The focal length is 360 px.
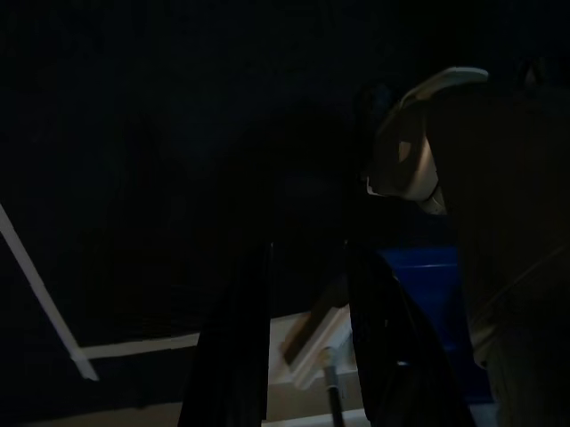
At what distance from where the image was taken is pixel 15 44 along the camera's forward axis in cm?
53.3

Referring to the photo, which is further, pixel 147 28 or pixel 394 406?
pixel 147 28

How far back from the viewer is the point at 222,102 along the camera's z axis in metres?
0.565

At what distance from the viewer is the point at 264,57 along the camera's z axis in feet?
1.806

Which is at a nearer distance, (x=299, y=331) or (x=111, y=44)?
(x=111, y=44)

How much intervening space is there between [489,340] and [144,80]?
569 mm

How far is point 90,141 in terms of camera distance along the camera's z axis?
583 mm

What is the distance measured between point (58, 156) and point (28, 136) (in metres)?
0.051

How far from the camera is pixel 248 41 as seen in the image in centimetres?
54.5

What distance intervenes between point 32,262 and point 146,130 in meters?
0.355

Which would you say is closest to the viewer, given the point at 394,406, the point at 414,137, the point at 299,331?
the point at 394,406

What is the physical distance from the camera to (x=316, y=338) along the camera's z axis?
2.307ft

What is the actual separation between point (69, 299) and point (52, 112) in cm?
36.1

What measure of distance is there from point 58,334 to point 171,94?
0.562 meters

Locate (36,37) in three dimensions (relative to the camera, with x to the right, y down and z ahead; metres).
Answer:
(-0.365, -0.257, 0.530)

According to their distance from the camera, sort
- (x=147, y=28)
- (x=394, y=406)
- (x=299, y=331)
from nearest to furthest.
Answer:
1. (x=394, y=406)
2. (x=147, y=28)
3. (x=299, y=331)

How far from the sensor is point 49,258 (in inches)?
26.48

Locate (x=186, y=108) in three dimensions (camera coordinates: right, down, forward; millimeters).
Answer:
(-156, -165, 566)

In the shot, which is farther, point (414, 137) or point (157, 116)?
point (157, 116)

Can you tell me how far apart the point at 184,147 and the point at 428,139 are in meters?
0.451

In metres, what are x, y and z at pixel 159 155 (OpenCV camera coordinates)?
(-0.207, -0.095, 0.592)

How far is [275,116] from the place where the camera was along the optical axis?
573mm

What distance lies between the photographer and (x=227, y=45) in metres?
0.545
